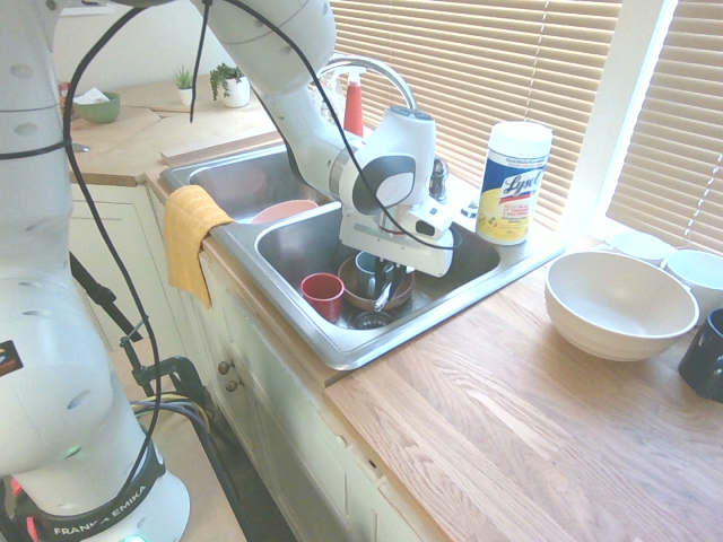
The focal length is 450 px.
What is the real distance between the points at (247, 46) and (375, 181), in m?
0.23
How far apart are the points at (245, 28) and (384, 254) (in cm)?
44.4
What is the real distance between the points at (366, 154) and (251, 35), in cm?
21.8
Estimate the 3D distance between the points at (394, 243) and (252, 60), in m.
0.40
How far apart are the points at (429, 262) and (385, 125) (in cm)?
23.4
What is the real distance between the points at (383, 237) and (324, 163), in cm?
19.1
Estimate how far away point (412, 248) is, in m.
0.73
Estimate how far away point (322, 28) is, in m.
0.40
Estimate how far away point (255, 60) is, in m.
0.40
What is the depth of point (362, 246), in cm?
77.5
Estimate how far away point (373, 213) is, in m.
0.61
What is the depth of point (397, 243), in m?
0.74
